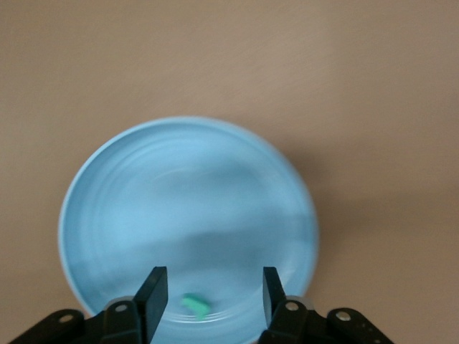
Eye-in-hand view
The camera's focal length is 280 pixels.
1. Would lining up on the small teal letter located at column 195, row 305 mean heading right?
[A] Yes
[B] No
[B] No
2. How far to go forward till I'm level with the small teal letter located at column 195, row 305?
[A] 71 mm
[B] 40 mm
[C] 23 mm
[A] 71 mm
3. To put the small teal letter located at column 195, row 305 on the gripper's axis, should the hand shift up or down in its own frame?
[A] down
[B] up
[A] down
